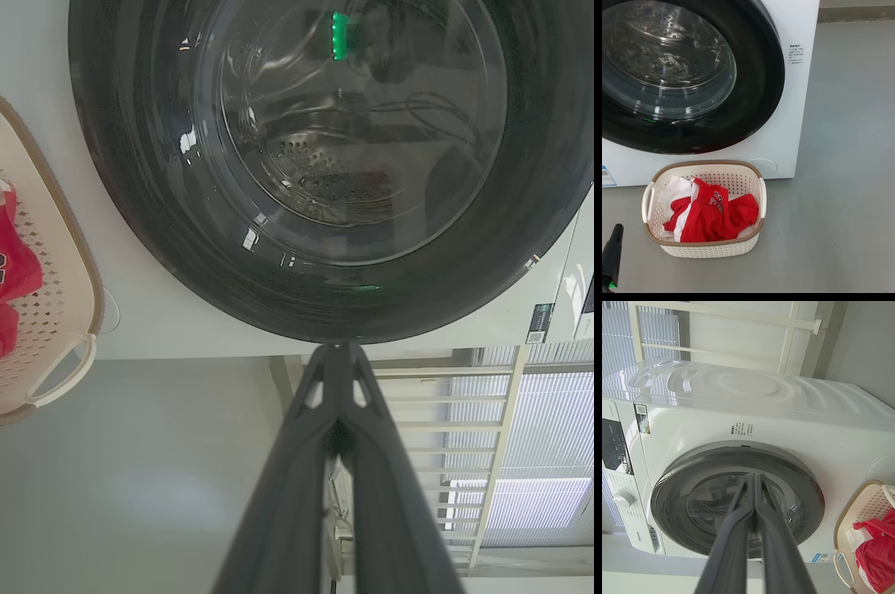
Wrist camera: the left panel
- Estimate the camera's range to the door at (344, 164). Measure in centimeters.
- 42.0 centimeters
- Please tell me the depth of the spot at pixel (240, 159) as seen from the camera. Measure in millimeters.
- 437 millimeters
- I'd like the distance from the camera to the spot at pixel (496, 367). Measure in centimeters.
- 154.0 centimeters
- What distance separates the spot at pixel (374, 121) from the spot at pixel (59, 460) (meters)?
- 0.604 meters
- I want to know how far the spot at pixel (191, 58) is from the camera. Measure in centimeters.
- 36.4 centimeters
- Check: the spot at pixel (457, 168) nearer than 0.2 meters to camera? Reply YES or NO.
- NO
